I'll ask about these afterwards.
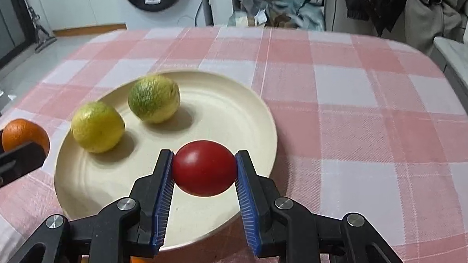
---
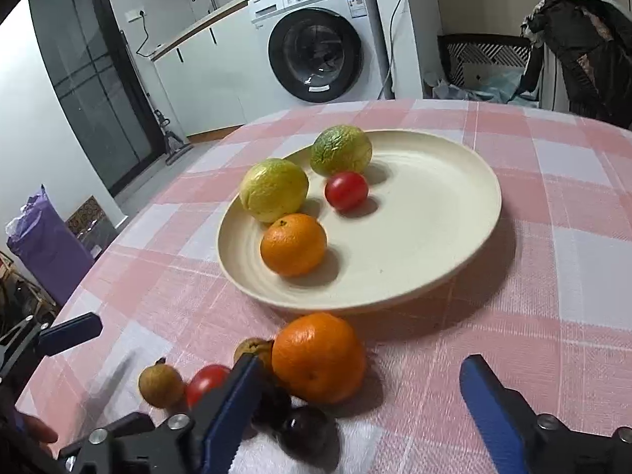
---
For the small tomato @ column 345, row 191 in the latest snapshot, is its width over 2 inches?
No
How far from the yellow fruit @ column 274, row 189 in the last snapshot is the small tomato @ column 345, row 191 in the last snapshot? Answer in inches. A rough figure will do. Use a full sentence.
The estimated distance from the yellow fruit @ column 274, row 189 in the last snapshot to the small tomato @ column 345, row 191 in the last snapshot is 2 inches.
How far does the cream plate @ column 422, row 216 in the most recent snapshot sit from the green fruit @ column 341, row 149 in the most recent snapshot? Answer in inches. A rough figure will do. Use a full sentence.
The vector from the green fruit @ column 341, row 149 in the most recent snapshot to the cream plate @ column 422, row 216 in the most recent snapshot has a length of 3 inches.
